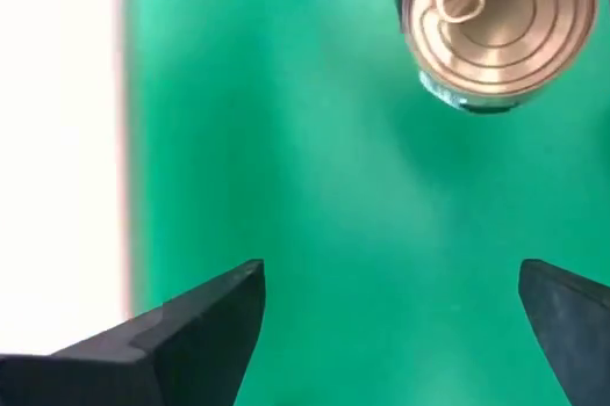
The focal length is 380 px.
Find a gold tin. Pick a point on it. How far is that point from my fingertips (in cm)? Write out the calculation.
Where the fingertips would meet: pixel (395, 274), depth ~ 11.0 cm
Gold tin: pixel (493, 43), depth ~ 15.7 cm
Forward = object depth - fingertip depth = 15.7 - 11.0 = 4.7 cm
Right of the fingertips ~ 4.6 cm
Down from the fingertips ~ -8.9 cm
Straight-line distance = sqrt(forward**2 + right**2 + down**2) = sqrt(4.7**2 + 4.6**2 + (-8.9)**2) = 11.1 cm
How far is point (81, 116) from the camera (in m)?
0.164
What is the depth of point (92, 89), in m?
0.165
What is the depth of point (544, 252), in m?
0.279
